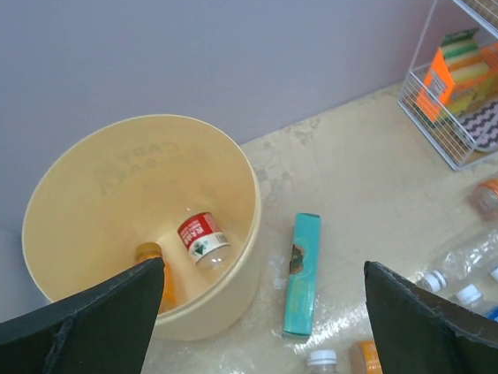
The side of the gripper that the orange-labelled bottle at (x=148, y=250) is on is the left.
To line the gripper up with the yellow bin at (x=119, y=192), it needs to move 21 centimetres left.
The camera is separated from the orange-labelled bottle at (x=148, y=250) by 53 centimetres.
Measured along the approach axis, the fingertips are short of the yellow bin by 25 centimetres.
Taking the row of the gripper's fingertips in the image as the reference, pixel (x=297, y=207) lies above it.
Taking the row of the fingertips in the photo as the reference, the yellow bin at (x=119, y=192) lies above it.
